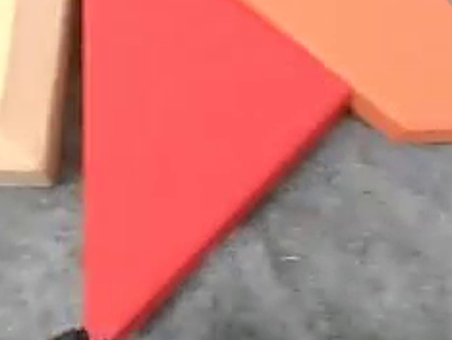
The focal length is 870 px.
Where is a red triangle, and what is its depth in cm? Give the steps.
Location: (205, 101)
Opposite edges: (86, 118), (337, 116)
Apparent size = √((337 - 86)² + (118 - 116)²) = 251 px
Physical size ≈ 4.6 cm
Distance from the camera = focal length × physical size / apparent size = 870 × 4.6 / 251 = 15.9 cm
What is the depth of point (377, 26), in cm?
16.2
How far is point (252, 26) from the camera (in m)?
0.163
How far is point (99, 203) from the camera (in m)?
0.154
